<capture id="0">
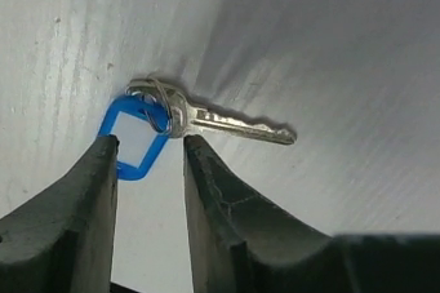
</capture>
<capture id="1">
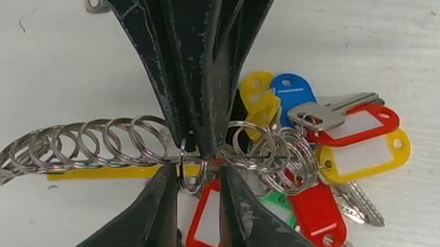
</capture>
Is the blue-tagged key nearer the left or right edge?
right
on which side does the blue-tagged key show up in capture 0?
left
